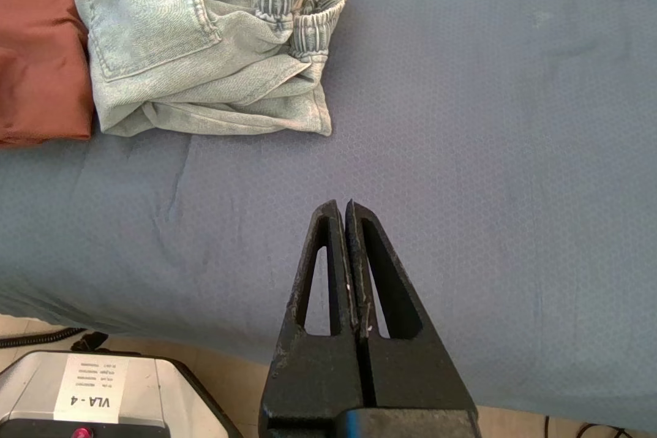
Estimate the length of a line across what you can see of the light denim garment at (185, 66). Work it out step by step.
Physical size: about 27.2 cm
Endpoints: (90, 66), (323, 66)
Size in the image = 323 - 90 = 233 px
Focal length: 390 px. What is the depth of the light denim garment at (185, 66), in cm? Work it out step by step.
Depth = focal length * physical size / size in the image = 390 * 27.2 / 233 = 45.5 cm
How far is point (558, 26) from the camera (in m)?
0.601
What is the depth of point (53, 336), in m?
1.075
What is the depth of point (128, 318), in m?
0.515
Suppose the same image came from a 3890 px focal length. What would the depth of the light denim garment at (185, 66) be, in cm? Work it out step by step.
Depth = focal length * physical size / size in the image = 3890 * 27.2 / 233 = 454.1 cm
